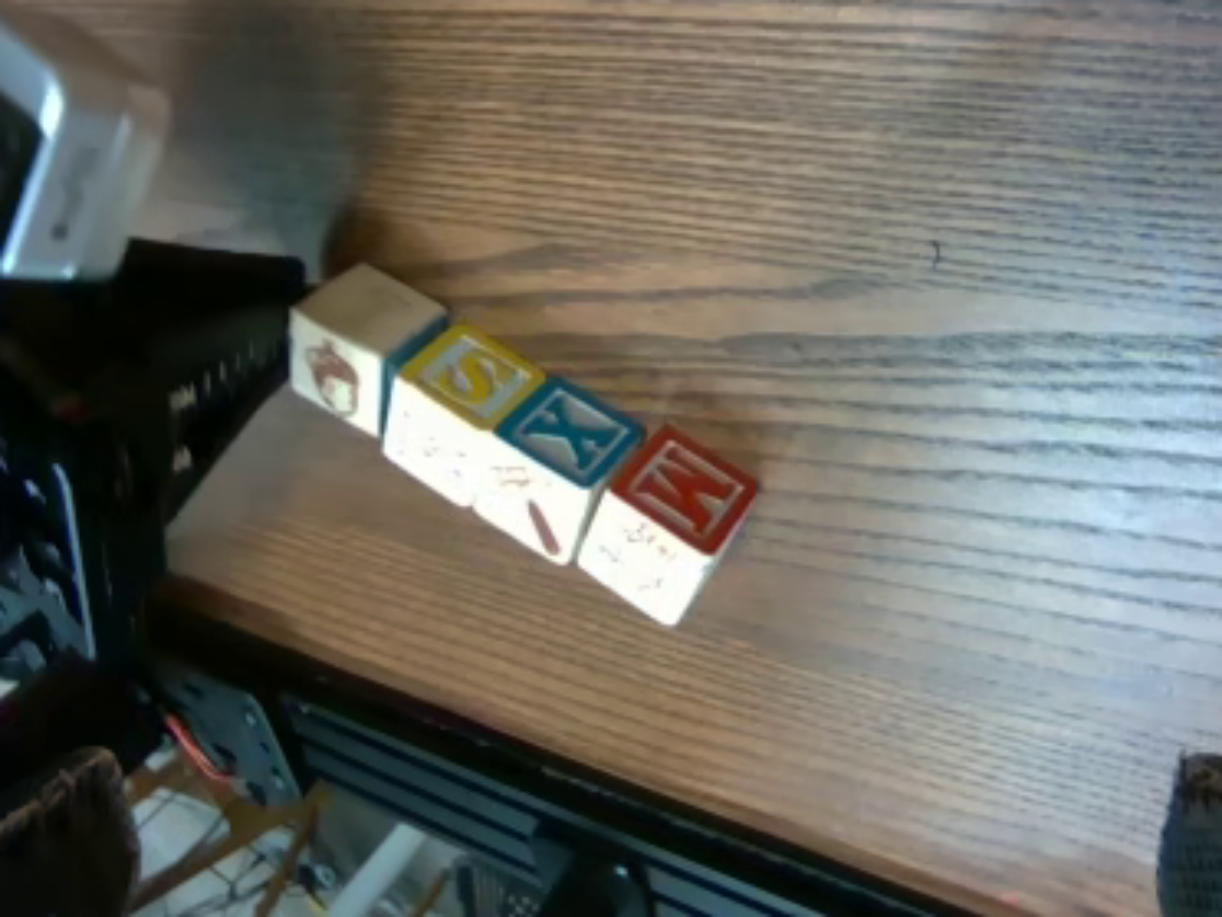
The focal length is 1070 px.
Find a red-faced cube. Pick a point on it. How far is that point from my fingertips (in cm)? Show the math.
Where the fingertips would meet: at (638, 811), depth ≈ 9.5 cm
Red-faced cube: at (675, 504), depth ≈ 25.3 cm
Ahead = object depth - fingertip depth = 25.3 - 9.5 = 15.8 cm
Right of the fingertips ≈ 0.8 cm
Down from the fingertips ≈ -1.5 cm
Straight-line distance = √(ahead² + right² + down²) = √(15.8² + 0.8² + (-1.5)²) = 15.9 cm
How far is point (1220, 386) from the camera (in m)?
0.196
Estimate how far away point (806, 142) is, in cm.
21.2
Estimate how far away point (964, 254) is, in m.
0.208
